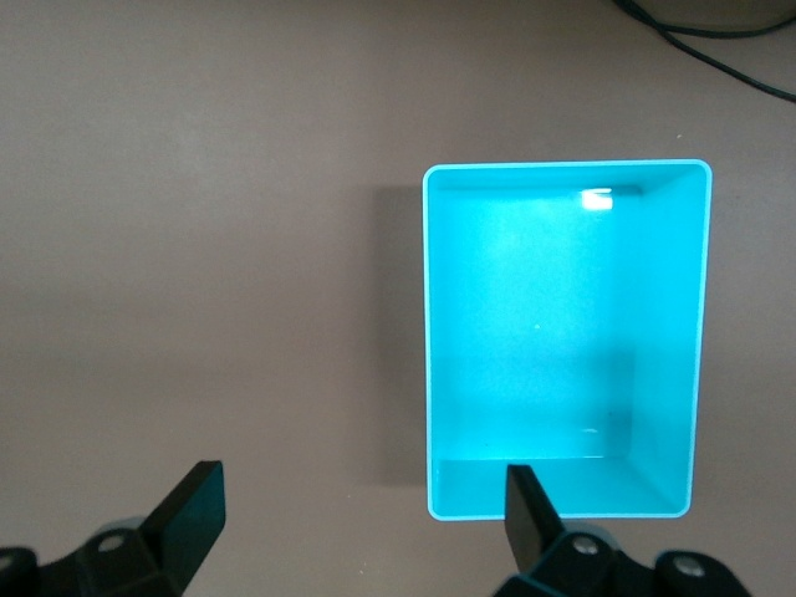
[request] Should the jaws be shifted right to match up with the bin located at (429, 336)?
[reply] Yep
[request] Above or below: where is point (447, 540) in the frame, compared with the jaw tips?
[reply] Below
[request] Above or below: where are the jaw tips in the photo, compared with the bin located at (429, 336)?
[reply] Below
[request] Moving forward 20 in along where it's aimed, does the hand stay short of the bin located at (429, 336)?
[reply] Nope
